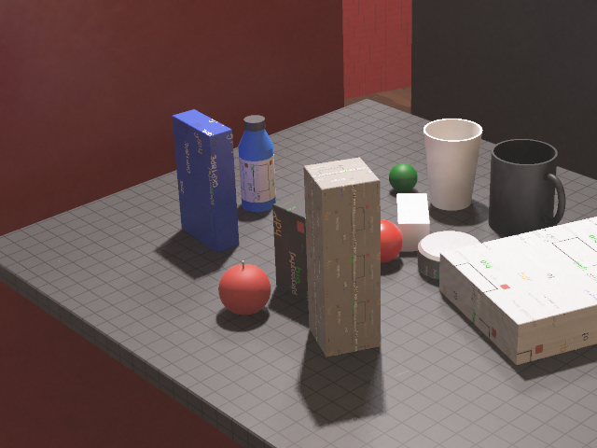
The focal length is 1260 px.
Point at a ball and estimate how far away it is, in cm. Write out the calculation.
Pixel: (403, 177)
Endpoints: (389, 177), (417, 177)
Size in pixels = 417 − 389 = 28 px
Actual size ≈ 4.1 cm
Depth = focal length × actual size ÷ size in pixels = 1260 × 4.1 ÷ 28 = 184.5 cm
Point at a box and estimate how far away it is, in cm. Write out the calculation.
Pixel: (206, 179)
Endpoints: (201, 113), (212, 249)
Size in pixels = √((212 − 201)² + (249 − 113)²) = 136 px
Actual size ≈ 18.7 cm
Depth = focal length × actual size ÷ size in pixels = 1260 × 18.7 ÷ 136 = 173.2 cm
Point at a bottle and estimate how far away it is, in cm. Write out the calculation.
Pixel: (256, 166)
Endpoints: (254, 115), (259, 211)
Size in pixels = √((259 − 254)² + (211 − 115)²) = 96 px
Actual size ≈ 14.1 cm
Depth = focal length × actual size ÷ size in pixels = 1260 × 14.1 ÷ 96 = 185.1 cm
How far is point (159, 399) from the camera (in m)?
2.214
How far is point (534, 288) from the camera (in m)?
1.497
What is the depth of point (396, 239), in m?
1.656
